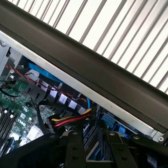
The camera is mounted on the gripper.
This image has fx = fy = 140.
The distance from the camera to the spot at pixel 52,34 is 6.5 inches.
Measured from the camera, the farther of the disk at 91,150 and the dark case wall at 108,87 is the disk.
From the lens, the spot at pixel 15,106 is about 14.1 inches away.
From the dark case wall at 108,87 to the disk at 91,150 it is 3.6 inches.
